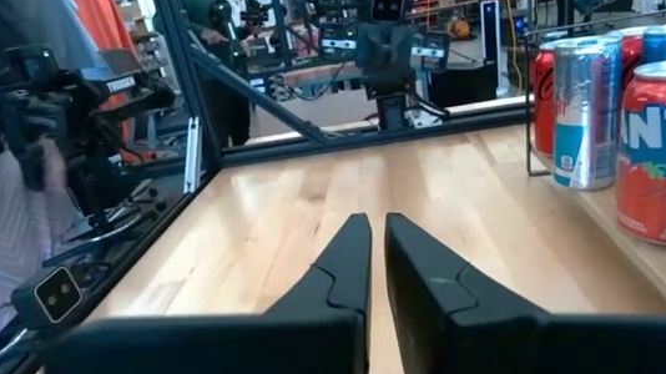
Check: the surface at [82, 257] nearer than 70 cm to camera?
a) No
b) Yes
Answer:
b) Yes
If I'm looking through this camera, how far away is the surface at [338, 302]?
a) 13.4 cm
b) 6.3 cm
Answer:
b) 6.3 cm
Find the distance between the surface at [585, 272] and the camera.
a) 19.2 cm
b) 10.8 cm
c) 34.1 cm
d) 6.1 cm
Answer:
c) 34.1 cm
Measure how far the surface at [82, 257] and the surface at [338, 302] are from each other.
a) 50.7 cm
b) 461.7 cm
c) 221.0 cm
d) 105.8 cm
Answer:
a) 50.7 cm
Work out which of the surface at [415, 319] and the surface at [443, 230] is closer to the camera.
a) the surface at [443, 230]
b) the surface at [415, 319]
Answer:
b) the surface at [415, 319]
